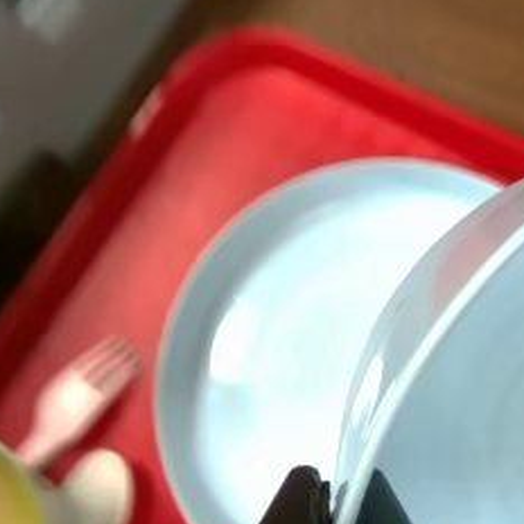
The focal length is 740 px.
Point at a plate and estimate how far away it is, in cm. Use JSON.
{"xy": [303, 267], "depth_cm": 31.9}
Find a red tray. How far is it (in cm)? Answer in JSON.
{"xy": [263, 111], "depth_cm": 35.3}
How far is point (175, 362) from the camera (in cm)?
30.7
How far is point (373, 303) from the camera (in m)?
0.310
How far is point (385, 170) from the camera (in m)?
0.307
